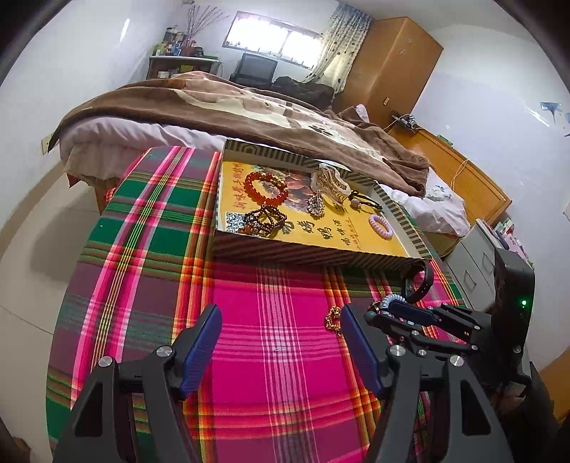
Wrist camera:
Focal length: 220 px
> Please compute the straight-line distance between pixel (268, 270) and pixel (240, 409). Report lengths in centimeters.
The distance is about 13.2 centimeters.
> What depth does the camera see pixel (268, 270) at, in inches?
Estimated at 8.5 inches.
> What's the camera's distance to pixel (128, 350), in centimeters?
11.5 centimeters or so.
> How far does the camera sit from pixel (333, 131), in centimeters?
Estimated at 112.9 centimeters.
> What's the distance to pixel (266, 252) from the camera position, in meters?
The camera is 0.206 meters from pixel (266, 252).
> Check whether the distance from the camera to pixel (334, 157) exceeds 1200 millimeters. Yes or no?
no
